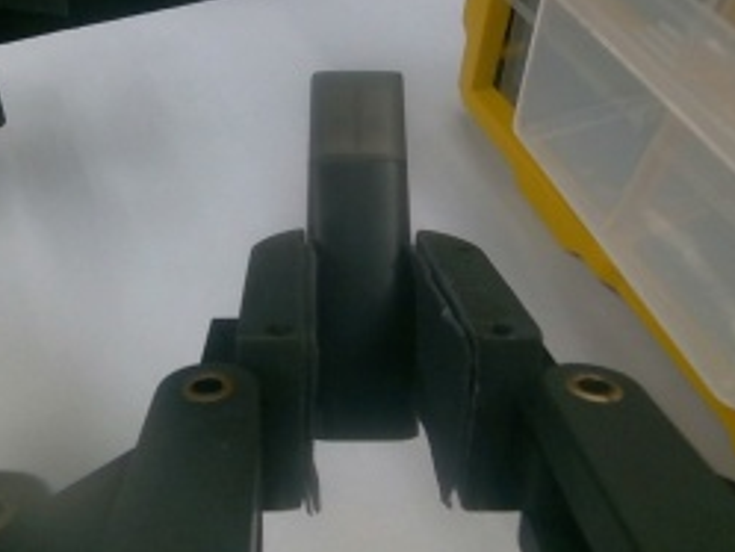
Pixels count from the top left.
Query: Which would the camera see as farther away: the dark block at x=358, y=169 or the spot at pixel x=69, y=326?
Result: The spot at pixel x=69, y=326.
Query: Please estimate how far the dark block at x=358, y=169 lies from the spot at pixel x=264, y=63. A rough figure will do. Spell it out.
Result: Thirty-six centimetres.
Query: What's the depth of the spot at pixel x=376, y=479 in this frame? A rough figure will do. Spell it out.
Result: Twenty-seven centimetres.
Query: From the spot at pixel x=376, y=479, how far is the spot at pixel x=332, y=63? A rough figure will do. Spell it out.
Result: Twenty-nine centimetres.
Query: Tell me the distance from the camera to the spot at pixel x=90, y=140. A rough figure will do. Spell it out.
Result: Thirty-nine centimetres.
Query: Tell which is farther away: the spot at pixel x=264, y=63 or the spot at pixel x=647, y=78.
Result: The spot at pixel x=264, y=63.
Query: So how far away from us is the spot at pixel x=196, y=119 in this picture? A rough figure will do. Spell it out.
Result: Forty centimetres.
